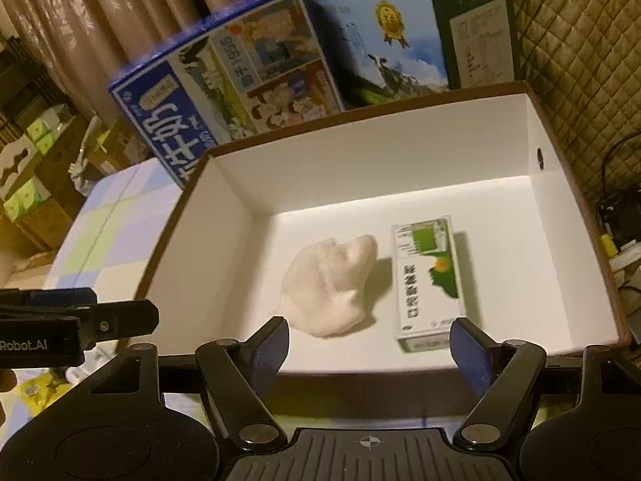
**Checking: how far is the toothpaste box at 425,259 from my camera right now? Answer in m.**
That's 0.322 m.

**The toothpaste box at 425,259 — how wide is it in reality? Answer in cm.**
Approximately 5.4 cm.

